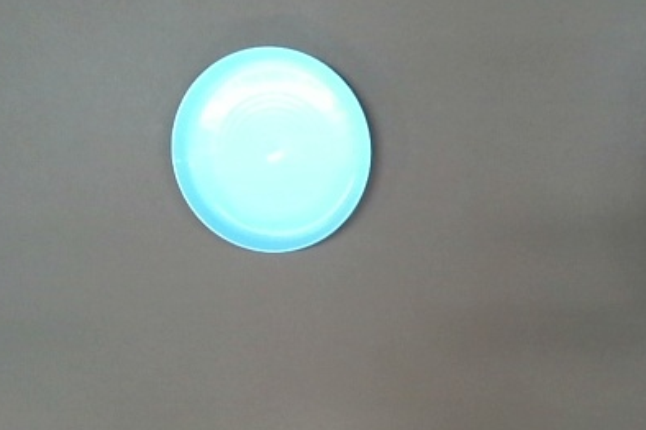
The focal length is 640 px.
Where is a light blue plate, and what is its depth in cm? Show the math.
Location: (271, 145)
Endpoints: (271, 48), (271, 251)
Apparent size = 251 - 48 = 203 px
Real size ≈ 18.5 cm
Depth = focal length × real size / apparent size = 640 × 18.5 / 203 = 58.3 cm
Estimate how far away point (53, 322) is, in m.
0.648
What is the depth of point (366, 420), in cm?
65.2
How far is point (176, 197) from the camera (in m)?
0.615
